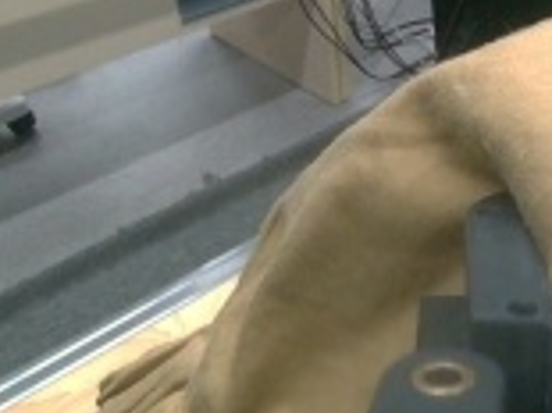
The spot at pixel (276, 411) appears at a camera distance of 14.0 cm.
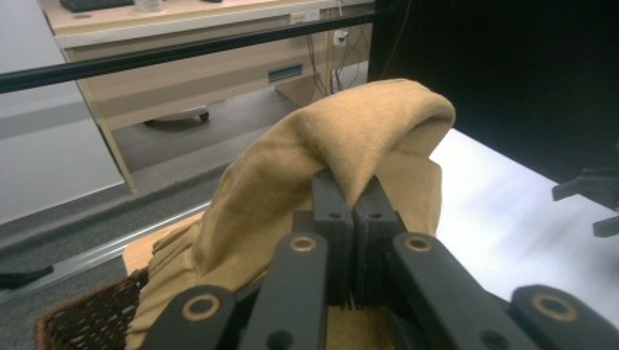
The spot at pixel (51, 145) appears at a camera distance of 122.9 cm.
